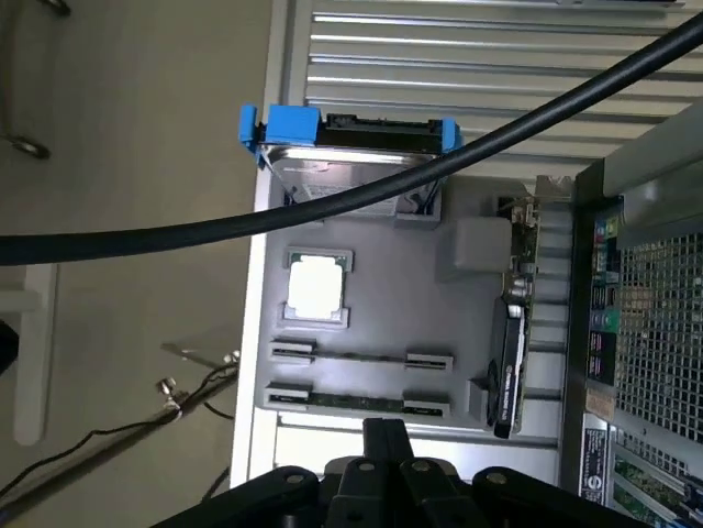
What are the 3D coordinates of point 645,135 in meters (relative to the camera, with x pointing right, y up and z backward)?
(0.183, 0.083, -0.266)

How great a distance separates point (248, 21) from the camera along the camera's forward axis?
129.8 centimetres

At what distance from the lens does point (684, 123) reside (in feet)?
0.76

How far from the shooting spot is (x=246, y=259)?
1.23m

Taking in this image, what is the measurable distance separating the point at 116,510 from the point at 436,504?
1469 millimetres

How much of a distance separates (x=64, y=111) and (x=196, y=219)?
0.56m

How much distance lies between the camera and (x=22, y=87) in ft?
4.43

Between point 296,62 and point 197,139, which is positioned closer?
point 296,62

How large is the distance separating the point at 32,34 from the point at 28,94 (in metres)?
0.20

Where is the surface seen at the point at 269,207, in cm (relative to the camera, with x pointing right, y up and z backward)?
(-7.1, 5.4, -37.9)

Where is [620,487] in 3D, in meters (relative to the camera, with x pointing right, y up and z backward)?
(0.198, -0.160, -0.314)

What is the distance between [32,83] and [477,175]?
156.4 centimetres

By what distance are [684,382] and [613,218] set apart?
13.2 cm

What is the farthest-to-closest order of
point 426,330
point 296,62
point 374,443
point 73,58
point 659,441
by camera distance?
point 73,58 → point 296,62 → point 426,330 → point 659,441 → point 374,443

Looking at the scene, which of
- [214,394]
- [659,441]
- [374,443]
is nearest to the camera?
[374,443]

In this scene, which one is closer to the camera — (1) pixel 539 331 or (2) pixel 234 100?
(1) pixel 539 331

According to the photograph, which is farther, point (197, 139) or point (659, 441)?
point (197, 139)

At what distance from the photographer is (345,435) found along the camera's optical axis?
1.198 feet

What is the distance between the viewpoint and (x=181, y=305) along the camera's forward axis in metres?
1.24

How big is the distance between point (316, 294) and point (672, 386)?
0.24 m

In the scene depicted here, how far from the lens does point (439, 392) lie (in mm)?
353

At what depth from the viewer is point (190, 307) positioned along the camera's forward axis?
1234 mm

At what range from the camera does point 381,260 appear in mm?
365
